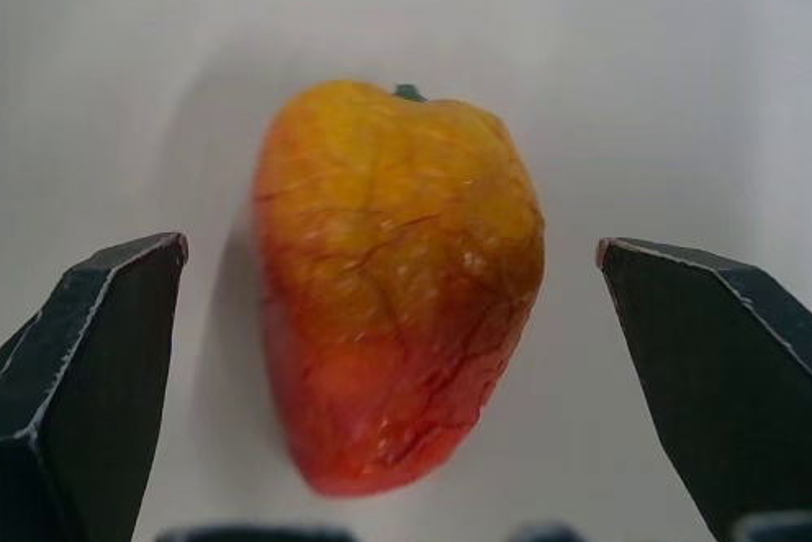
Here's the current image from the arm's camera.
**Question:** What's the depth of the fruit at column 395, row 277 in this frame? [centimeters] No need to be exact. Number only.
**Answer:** 10

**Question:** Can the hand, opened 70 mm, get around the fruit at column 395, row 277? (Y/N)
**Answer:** Y.

